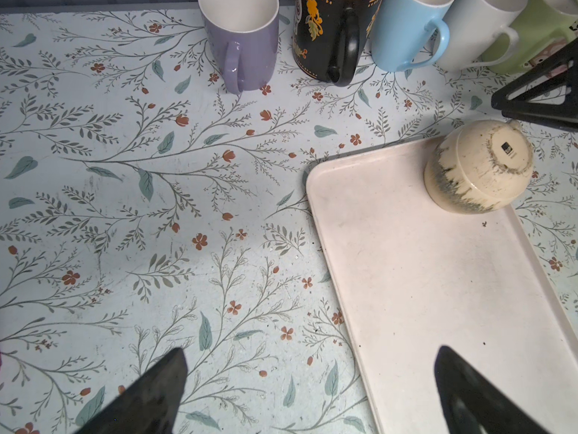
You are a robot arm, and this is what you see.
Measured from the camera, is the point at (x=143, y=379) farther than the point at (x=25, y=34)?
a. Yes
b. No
b
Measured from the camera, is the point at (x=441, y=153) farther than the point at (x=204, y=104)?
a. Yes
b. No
b
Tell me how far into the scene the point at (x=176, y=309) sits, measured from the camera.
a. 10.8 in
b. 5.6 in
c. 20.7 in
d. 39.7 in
a
